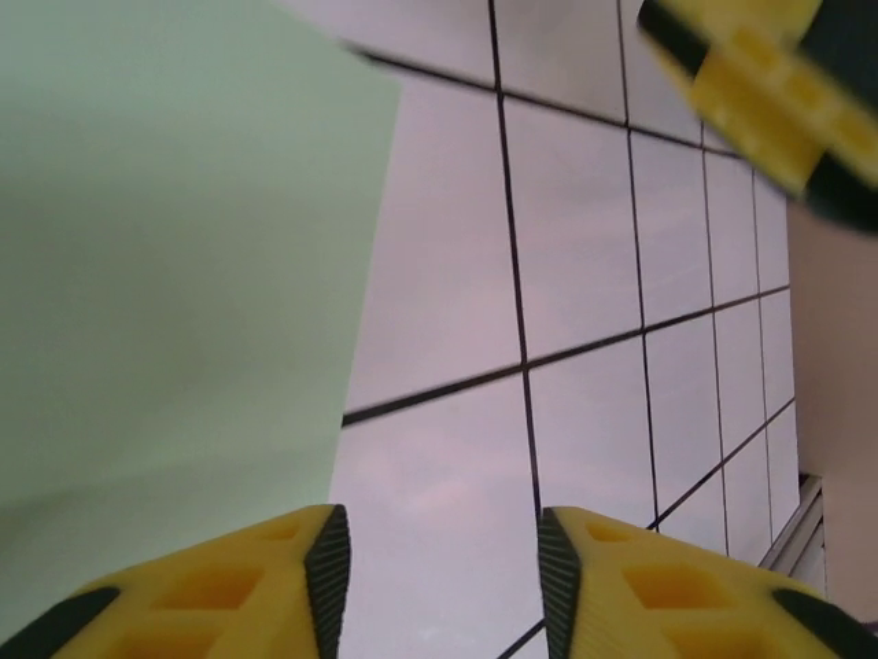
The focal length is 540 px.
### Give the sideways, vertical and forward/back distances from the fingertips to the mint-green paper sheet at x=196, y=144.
left 5.5 centimeters, up 5.6 centimeters, forward 5.7 centimeters

